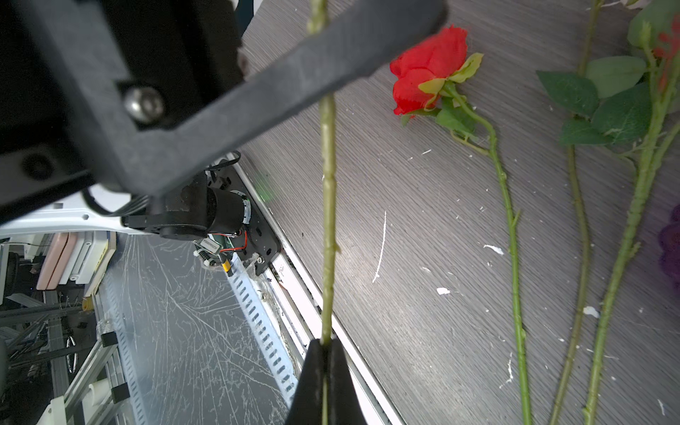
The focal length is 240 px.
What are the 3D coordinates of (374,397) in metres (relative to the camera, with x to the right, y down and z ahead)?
(0.056, 0.191, 0.264)

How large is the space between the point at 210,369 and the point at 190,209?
10.63 inches

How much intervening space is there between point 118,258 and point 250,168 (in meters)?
0.465

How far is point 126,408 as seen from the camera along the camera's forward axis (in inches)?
19.88

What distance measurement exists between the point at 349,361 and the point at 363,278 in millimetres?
93

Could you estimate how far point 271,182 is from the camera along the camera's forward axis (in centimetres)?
37.5

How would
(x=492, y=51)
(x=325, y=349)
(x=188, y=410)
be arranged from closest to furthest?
1. (x=325, y=349)
2. (x=492, y=51)
3. (x=188, y=410)

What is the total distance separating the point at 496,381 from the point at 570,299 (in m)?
0.091

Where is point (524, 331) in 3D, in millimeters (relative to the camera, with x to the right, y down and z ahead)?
(175, 96, 208)

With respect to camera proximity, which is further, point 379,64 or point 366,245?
point 366,245

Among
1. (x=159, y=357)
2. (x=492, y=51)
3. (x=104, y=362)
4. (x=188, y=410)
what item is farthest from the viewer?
(x=104, y=362)

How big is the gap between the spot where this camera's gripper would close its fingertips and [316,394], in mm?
30

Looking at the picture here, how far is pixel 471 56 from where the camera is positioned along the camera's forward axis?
0.234 metres

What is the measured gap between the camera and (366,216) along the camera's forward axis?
29.2cm

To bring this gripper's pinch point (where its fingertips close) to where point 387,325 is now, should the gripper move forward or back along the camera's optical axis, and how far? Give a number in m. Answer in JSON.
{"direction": "forward", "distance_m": 0.172}

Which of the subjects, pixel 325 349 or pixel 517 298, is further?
pixel 517 298

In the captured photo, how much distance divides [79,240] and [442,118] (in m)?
0.785

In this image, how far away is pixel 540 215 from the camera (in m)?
0.211

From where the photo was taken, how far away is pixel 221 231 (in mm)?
345

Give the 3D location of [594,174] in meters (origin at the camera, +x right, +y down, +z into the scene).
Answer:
(0.223, -0.031, 0.197)

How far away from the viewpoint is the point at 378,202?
0.938ft

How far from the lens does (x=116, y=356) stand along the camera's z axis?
554 mm

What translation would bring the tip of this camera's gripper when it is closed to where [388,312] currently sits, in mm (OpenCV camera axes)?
(72, 53, 173)

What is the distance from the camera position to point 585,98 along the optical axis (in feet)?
0.644

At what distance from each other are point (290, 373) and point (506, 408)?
0.777 ft

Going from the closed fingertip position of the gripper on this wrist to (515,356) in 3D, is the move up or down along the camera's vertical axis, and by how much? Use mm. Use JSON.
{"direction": "down", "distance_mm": 67}

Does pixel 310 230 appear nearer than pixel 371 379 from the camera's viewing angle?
No
